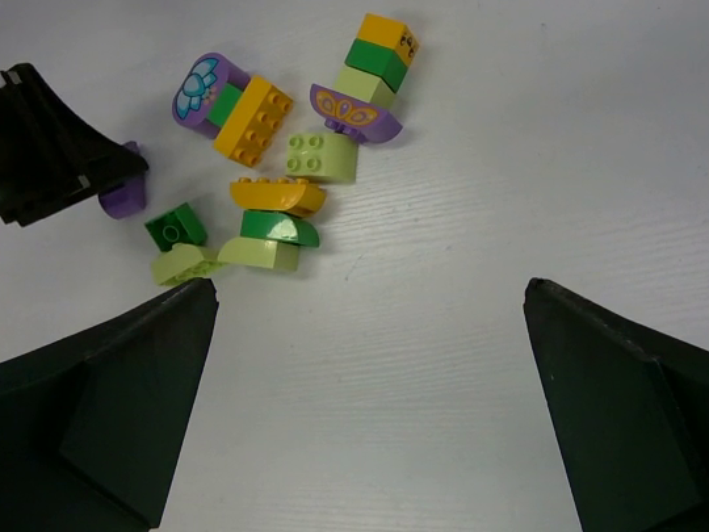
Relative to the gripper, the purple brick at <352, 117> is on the left.
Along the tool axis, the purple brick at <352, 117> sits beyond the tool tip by 19.3 centimeters.
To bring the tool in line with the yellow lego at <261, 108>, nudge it left.
